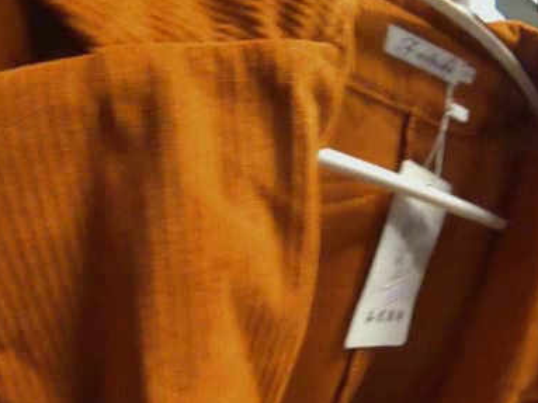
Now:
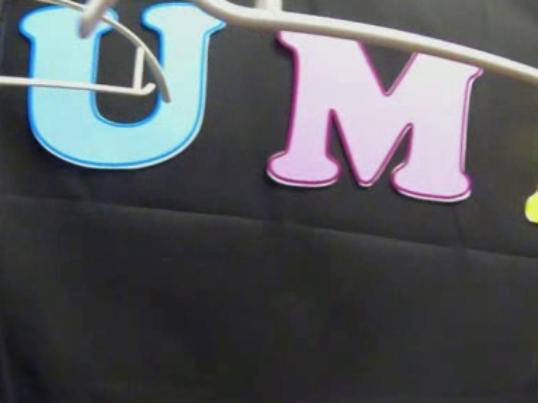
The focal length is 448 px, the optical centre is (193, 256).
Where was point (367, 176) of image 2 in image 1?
hidden
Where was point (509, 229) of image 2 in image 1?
hidden
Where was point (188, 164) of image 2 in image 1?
hidden
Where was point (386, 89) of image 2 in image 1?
hidden
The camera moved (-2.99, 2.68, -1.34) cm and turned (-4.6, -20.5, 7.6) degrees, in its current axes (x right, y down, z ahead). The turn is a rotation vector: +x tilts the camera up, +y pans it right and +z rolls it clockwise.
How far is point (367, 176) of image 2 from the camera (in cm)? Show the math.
In image 1: hidden, so can't triangulate
Depth by eye ≈ 65.4 cm
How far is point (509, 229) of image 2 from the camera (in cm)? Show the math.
In image 1: hidden, so can't triangulate
Depth by eye ≈ 65.2 cm
